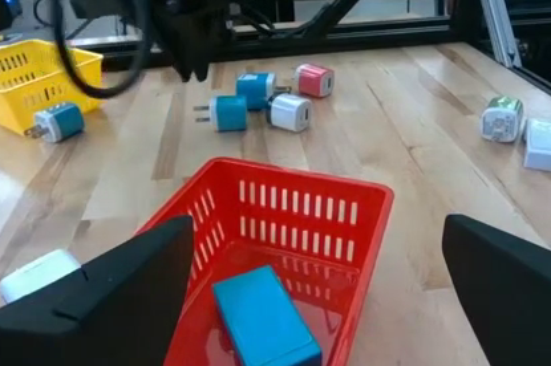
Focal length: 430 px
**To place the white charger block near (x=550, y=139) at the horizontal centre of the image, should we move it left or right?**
left

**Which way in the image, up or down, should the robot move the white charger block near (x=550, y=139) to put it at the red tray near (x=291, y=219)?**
down

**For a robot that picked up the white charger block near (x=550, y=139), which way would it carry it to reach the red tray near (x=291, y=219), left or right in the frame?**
left

